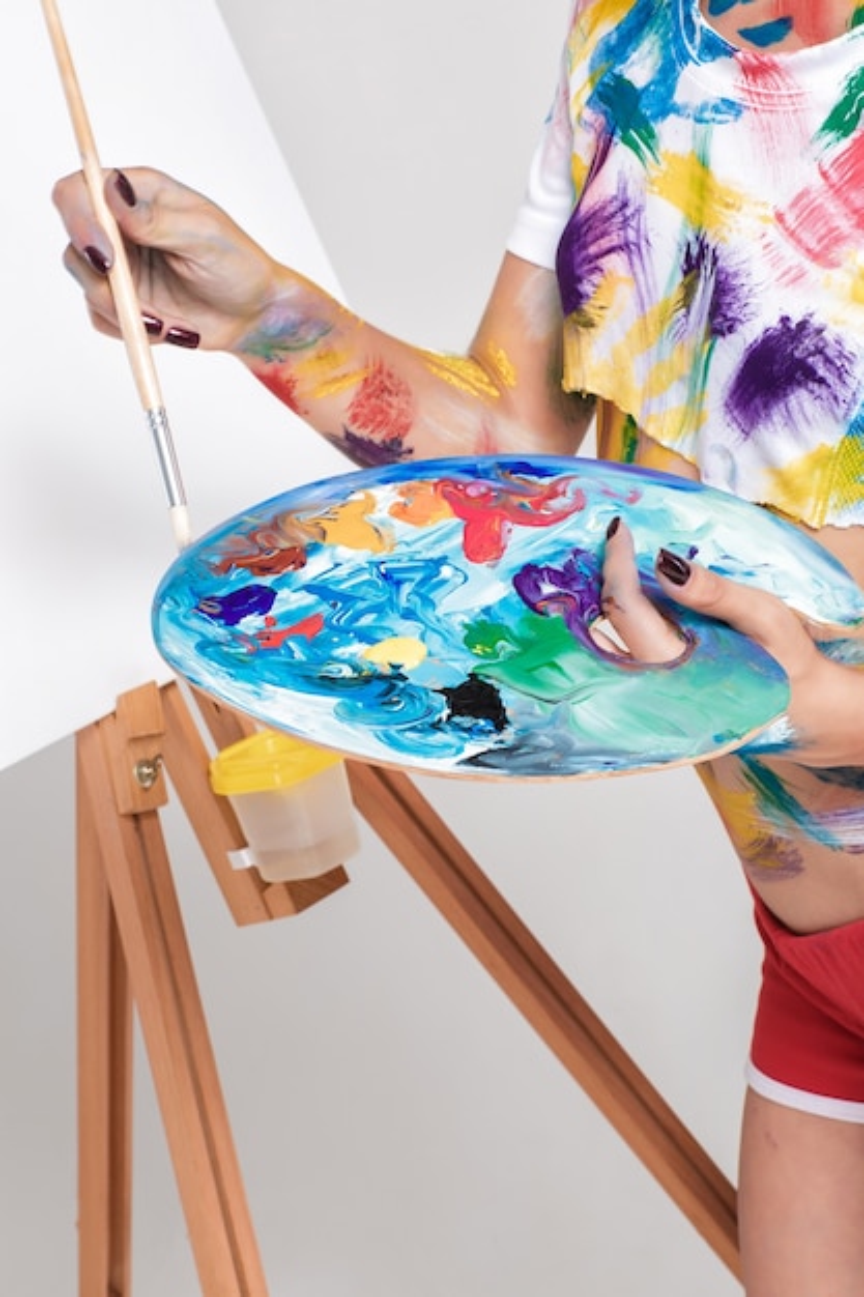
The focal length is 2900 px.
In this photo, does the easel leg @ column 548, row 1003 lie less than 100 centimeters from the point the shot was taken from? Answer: No.
